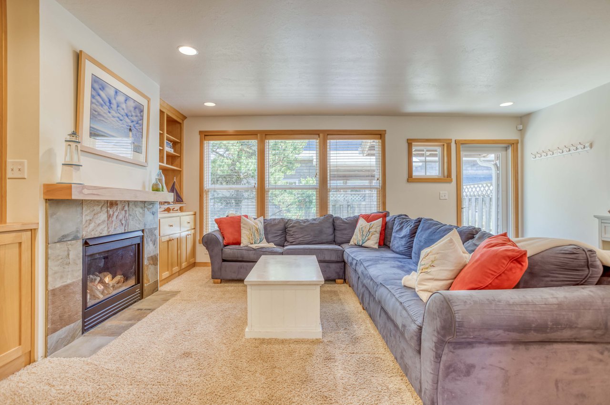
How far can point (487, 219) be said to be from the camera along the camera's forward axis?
4910mm

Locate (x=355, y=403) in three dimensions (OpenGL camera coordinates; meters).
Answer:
(0.25, -0.99, -1.46)

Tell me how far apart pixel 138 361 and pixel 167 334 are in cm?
39

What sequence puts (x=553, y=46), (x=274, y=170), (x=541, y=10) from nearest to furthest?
(x=541, y=10) < (x=553, y=46) < (x=274, y=170)

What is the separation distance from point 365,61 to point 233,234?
2612 mm

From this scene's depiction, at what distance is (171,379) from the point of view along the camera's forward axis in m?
1.67

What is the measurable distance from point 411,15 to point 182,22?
1.68 m

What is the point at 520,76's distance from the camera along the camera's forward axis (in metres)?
3.19

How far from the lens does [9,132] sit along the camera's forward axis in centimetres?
189

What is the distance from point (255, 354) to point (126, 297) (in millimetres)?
1653

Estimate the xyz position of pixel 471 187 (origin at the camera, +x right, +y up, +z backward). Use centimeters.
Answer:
(276, 25, -489)

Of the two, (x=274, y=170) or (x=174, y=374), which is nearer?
(x=174, y=374)

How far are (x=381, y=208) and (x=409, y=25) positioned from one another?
114 inches

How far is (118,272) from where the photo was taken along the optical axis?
2805 mm

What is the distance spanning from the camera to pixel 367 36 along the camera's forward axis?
2.39 m

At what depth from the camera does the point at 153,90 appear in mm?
3357

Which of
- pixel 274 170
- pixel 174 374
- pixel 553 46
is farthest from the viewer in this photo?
pixel 274 170

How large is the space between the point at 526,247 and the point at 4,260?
2850 millimetres

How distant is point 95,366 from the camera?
5.95 feet

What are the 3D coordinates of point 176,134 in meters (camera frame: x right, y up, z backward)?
(-2.02, 1.07, -4.64)

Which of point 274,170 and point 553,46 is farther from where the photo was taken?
point 274,170

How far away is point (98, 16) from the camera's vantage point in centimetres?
216

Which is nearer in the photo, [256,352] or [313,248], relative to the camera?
[256,352]
